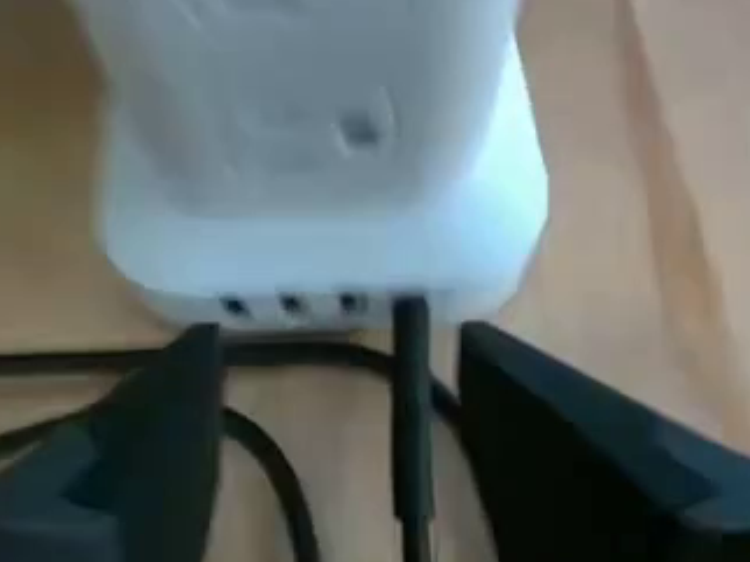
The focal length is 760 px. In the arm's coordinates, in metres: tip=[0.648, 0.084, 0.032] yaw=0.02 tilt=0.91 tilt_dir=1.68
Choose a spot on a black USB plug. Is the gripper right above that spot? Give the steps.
Black USB plug: at (408, 325)
Going straight down, the gripper lands at: (355, 424)
Error right in the picture ≈ 0.010 m
Error up in the picture ≈ 0.011 m
Picture right, in the arm's axes = (cos(yaw), sin(yaw)) = (cos(0.02), sin(0.02)) = (1.000, 0.020)
Picture up, in the arm's axes = (-sin(yaw), cos(yaw)) = (-0.020, 1.000)
Move = error right · picture right + error up · picture up = 0.010 · (1.000, 0.020) + 0.011 · (-0.020, 1.000) = (0.010, 0.011) m
Target = tip + move = (0.648, 0.084) + (0.010, 0.011) = (0.658, 0.095) m
Distance to move = √(0.010² + 0.011²) = 0.015 m
Lined up (within 0.02 m)? 0.015 < 0.02, so yes
